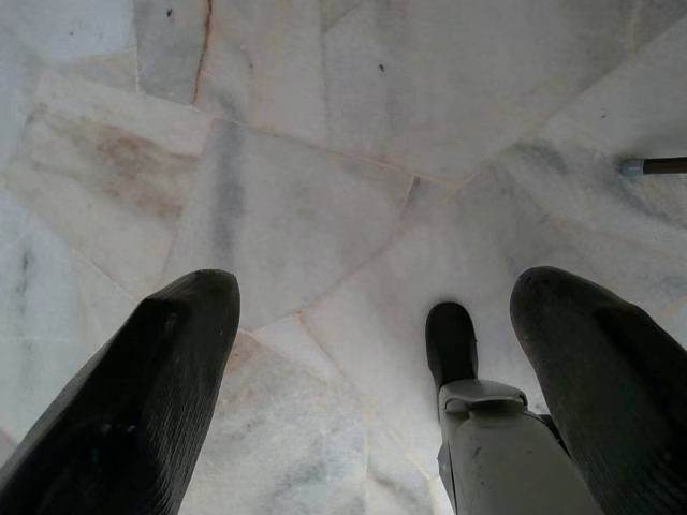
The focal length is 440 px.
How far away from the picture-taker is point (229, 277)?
0.099 meters

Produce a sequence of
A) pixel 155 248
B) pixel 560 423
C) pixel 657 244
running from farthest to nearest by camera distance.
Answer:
pixel 155 248 > pixel 657 244 > pixel 560 423

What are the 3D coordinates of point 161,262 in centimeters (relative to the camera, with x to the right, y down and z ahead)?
(-30.9, 0.8, 72.9)

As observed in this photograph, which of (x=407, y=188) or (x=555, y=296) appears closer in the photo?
(x=555, y=296)

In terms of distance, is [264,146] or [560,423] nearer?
[560,423]

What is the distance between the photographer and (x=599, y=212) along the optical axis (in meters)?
0.652

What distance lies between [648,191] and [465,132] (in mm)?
283

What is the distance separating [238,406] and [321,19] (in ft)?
2.092

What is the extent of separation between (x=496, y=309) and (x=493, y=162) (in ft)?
0.735

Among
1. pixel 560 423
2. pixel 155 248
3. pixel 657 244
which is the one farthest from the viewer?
pixel 155 248

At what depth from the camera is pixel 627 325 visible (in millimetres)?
70

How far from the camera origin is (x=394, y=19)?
0.700 m

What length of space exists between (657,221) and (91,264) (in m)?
0.902

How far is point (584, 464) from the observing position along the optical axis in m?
0.076

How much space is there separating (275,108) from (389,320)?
1.269ft

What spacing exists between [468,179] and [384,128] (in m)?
0.154

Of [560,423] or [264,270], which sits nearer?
[560,423]

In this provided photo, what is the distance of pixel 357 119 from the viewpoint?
698 mm

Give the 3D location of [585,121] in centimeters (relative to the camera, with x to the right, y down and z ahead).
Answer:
(36.1, -20.6, 66.2)

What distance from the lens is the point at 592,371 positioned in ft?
0.238

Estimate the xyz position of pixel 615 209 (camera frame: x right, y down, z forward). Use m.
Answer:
(0.399, -0.071, 0.650)

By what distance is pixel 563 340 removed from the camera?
82 millimetres

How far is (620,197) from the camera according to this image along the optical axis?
65.1cm
